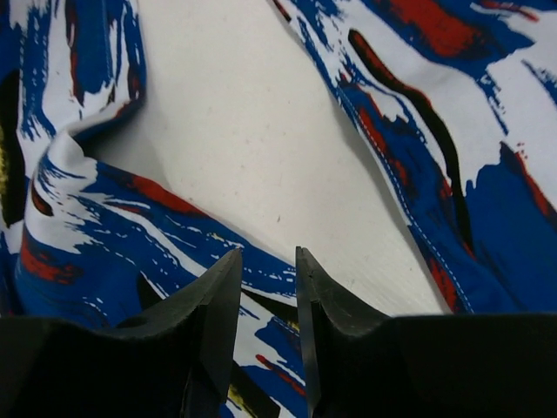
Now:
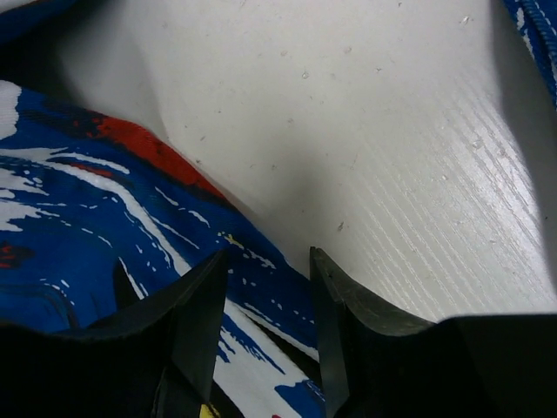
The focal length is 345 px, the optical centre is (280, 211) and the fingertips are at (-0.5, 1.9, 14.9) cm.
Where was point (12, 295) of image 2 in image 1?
[63, 311]
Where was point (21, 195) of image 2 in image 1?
[87, 223]
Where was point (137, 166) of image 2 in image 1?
[154, 204]
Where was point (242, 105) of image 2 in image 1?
[214, 163]
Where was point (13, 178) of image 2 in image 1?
[85, 212]
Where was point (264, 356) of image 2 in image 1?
[245, 311]
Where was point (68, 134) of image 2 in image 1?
[118, 184]
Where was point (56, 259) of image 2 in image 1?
[96, 278]
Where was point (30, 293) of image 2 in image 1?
[74, 311]
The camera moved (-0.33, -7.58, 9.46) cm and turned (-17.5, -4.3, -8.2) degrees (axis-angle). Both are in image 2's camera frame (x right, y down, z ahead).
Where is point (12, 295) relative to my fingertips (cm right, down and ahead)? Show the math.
Match in image 1: (63, 311)
Lens distortion: small
Corrected for the turn = (63, 311) rotated by (17.5, 4.3, 8.2) degrees = (99, 174)
Disparity in y = 174 − 295 = -121 px
Pixels from centre = 174 − 211 = -37 px
Depth = (focal length × move down − pixels from centre × move ahead) ÷ disparity = (345 × (-7.58) − (-37) × 9.46) ÷ (-121) = (-2615.1 − (-350.02)) ÷ (-121) = -2265.08 ÷ (-121) = 18.7 cm
Right of the camera ≈ -14.7 cm
Down from the camera ≈ 4.7 cm
Offset = (right, down, depth) − fingertips = (-14.7, 4.7, 18.7) − (-0.5, 1.9, 14.9) = (-14.2, 2.8, 3.8) cm
Between the fingers? no
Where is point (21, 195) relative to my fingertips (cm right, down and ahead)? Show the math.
Match in image 1: (87, 223)
Lens distortion: small
Corrected for the turn = (87, 223) rotated by (17.5, 4.3, 8.2) degrees = (119, 90)
Disparity in y = 90 − 195 = -105 px
Pixels from centre = 90 − 211 = -121 px
Depth = (focal length × move down − pixels from centre × move ahead) ÷ disparity = (345 × (-7.58) − (-121) × 9.46) ÷ (-105) = (-2615.1 − (-1144.66)) ÷ (-105) = -1470.44 ÷ (-105) = 14.0 cm
Right of the camera = (x − centre x) × depth ÷ focal length = (21 − 280) × 14.0 ÷ 345 = -10.5 cm
Down from the camera = (y − centre y) × depth ÷ focal length = (195 − 211) × 14.0 ÷ 345 = -0.6 cm
Offset = (right, down, depth) − fingertips = (-10.5, -0.6, 14.0) − (-0.5, 1.9, 14.9) = (-10.0, -2.5, -0.9) cm
Between the fingers? no
